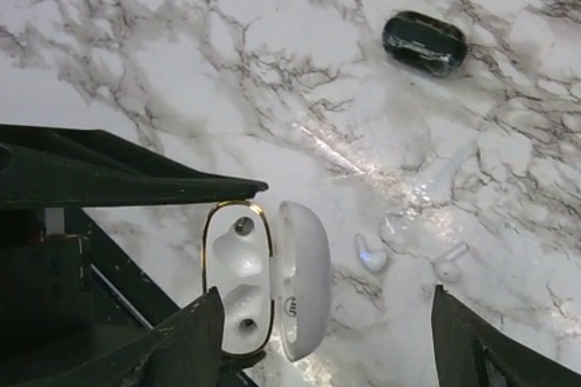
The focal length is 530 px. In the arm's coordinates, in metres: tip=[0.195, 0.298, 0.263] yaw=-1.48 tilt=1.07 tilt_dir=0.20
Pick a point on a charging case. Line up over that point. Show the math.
Charging case: at (268, 267)
Going straight down, the gripper lands at: (402, 325)
Error right in the picture ≈ -0.025 m
Error up in the picture ≈ 0.014 m
Picture right, in the arm's axes = (cos(yaw), sin(yaw)) = (cos(-1.48), sin(-1.48)) = (0.091, -0.996)
Picture up, in the arm's axes = (-sin(yaw), cos(yaw)) = (0.996, 0.091)
Move = error right × picture right + error up × picture up = -0.025 × (0.091, -0.996) + 0.014 × (0.996, 0.091) = (0.012, 0.026) m
Target = tip + move = (0.195, 0.298) + (0.012, 0.026) = (0.207, 0.324) m
Distance to move = √(0.012² + 0.026²) = 0.029 m
Lined up to begin with (within 0.02 m)? 0.029 ≥ 0.02, so no
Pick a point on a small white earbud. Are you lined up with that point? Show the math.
Small white earbud: at (375, 259)
Going straight down, the gripper lands at: (402, 325)
Error right in the picture ≈ -0.019 m
Error up in the picture ≈ 0.049 m
Picture right, in the arm's axes = (cos(yaw), sin(yaw)) = (cos(-1.48), sin(-1.48)) = (0.091, -0.996)
Picture up, in the arm's axes = (-sin(yaw), cos(yaw)) = (0.996, 0.091)
Move = error right × picture right + error up × picture up = -0.019 × (0.091, -0.996) + 0.049 × (0.996, 0.091) = (0.047, 0.023) m
Target = tip + move = (0.195, 0.298) + (0.047, 0.023) = (0.242, 0.321) m
Distance to move = √(0.047² + 0.023²) = 0.052 m
Lined up (within 0.02 m)? 0.052 ≥ 0.02, so no
